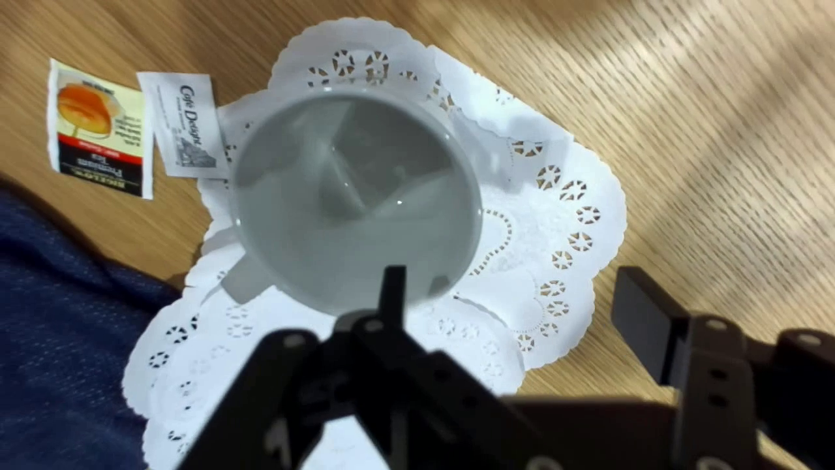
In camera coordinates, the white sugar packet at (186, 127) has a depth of 25.8 centimetres.
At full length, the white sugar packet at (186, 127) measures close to 5.6 centimetres.
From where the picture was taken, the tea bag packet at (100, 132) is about 26.4 centimetres away.
